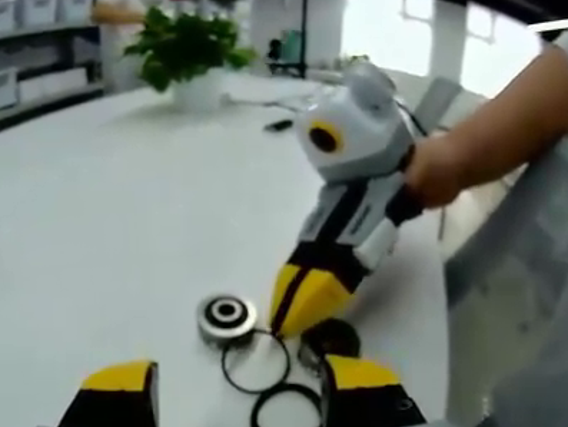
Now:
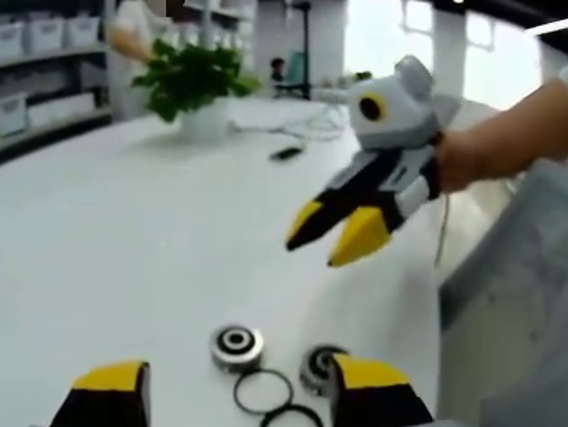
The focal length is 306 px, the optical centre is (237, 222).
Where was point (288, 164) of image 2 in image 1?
[283, 135]
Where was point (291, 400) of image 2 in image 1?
[287, 378]
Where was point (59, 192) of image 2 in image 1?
[46, 161]
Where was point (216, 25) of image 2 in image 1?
[213, 3]
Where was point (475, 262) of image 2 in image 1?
[479, 240]
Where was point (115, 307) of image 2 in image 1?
[97, 275]
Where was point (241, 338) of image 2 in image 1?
[232, 310]
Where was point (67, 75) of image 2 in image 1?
[60, 49]
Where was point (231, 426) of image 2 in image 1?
[221, 405]
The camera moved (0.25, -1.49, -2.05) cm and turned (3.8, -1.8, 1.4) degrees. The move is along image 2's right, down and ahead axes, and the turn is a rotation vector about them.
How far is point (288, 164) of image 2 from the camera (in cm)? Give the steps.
Match in image 1: (283, 135)
Lens distortion: small
Corrected for the turn = (283, 135) rotated by (-3.8, 1.8, -1.4) degrees = (290, 155)
Disparity in y = 155 - 164 = -9 px, too small to triangulate
Depth ≈ 67.0 cm
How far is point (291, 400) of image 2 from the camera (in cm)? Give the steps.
Match in image 1: (287, 378)
Lens distortion: too large to triangulate
Depth ≈ 19.6 cm
